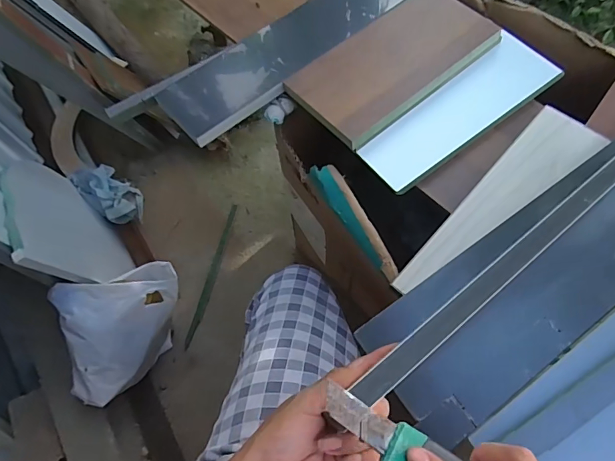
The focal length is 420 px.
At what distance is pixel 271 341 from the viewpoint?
50.3cm

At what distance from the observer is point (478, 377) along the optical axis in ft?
1.180

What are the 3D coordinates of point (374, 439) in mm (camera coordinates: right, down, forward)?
(40, 122, 244)

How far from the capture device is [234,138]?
4.177 feet

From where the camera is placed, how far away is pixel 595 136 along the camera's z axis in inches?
18.38

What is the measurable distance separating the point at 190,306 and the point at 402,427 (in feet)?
2.799

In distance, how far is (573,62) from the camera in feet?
1.868

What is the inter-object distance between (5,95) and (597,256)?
1.399 m

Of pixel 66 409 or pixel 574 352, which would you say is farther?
pixel 66 409

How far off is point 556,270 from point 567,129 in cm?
20.0

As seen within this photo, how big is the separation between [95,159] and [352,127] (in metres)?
0.926

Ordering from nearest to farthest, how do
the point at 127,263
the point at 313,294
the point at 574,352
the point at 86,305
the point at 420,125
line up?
the point at 574,352, the point at 420,125, the point at 313,294, the point at 86,305, the point at 127,263

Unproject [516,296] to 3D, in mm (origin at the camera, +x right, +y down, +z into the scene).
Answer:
(201, 63, 385)

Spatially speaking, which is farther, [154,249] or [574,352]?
[154,249]

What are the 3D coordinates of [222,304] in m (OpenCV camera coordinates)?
(-0.200, 0.182, 1.061)

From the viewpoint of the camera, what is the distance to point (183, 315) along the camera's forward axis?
40.35 inches

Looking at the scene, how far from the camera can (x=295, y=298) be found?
55.8cm

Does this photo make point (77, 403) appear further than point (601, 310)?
Yes

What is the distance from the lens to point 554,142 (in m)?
0.477

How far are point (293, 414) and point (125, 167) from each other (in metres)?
1.084

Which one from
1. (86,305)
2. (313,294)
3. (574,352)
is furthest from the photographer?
(86,305)

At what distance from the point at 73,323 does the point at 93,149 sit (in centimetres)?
59.5

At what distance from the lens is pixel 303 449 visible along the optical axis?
0.282 m
